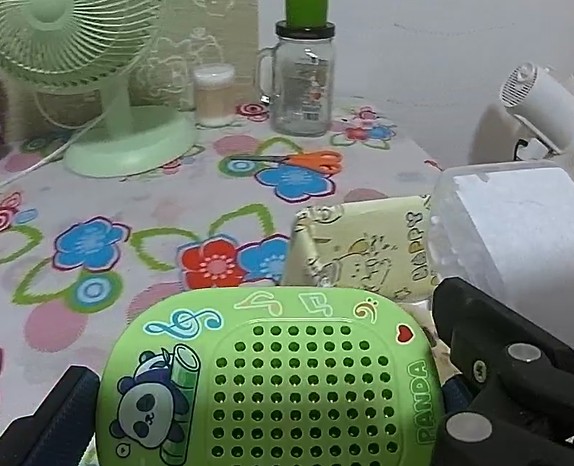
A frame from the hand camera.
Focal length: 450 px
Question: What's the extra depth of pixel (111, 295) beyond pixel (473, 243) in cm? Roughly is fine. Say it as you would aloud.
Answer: Twenty-one centimetres

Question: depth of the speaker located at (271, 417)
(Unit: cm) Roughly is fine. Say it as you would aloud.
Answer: Ten centimetres

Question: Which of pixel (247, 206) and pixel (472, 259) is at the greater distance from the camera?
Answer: Pixel (247, 206)

